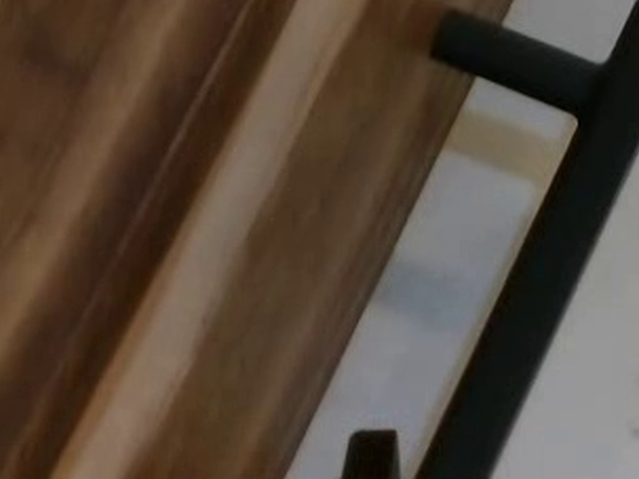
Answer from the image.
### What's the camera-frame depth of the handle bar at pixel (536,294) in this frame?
28.2 centimeters.

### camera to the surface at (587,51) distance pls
36.7 centimeters.

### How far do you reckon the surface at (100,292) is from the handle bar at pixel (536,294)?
9.7 centimeters.

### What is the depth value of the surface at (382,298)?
36.4 centimeters.

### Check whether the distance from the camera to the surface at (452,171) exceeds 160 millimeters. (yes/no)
Yes.

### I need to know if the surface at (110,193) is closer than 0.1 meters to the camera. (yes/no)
No.

